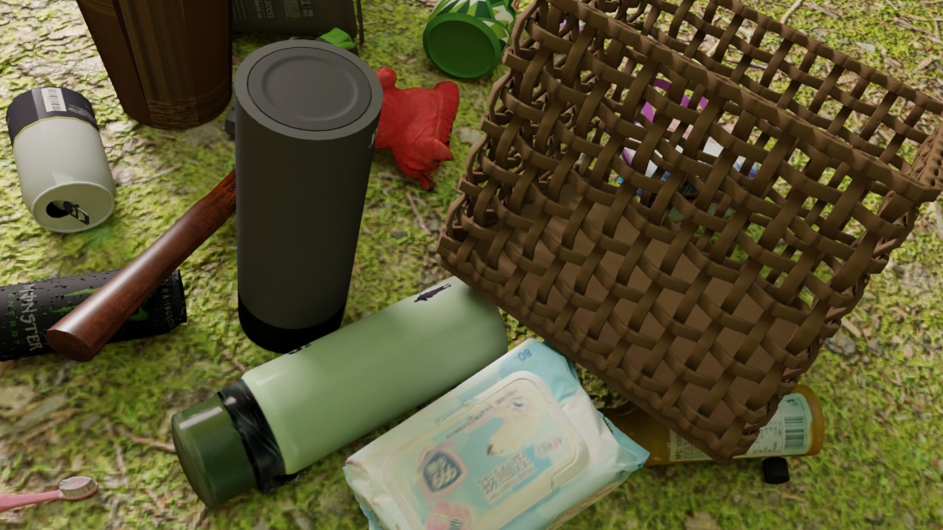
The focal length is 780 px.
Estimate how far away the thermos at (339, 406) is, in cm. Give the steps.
Opposite edges: (184, 474), (492, 304)
True span across the line of sight ≈ 24.8 cm
Span in the image = √((492 - 184)² + (474 - 304)²) = 352 px
Distance = focal length · true span / span in the image = 780 · 24.8 / 352 = 55.0 cm
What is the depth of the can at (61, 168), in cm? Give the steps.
Opposite edges: (47, 87), (76, 232)
True span across the line of sight ≈ 11.9 cm
Span in the image = √((76 - 47)² + (232 - 87)²) = 148 px
Distance = focal length · true span / span in the image = 780 · 11.9 / 148 = 62.7 cm
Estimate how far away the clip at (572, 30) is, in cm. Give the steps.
Opposite edges: (558, 28), (585, 28)
True span across the line of sight ≈ 3.1 cm
Span in the image = 585 - 558 = 27 px
Distance = focal length · true span / span in the image = 780 · 3.1 / 27 = 89.6 cm
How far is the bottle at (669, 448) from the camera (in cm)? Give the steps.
Opposite edges: (618, 428), (820, 405)
True span across the line of sight ≈ 15.2 cm
Span in the image = √((820 - 618)² + (428 - 405)²) = 203 px
Distance = focal length · true span / span in the image = 780 · 15.2 / 203 = 58.4 cm
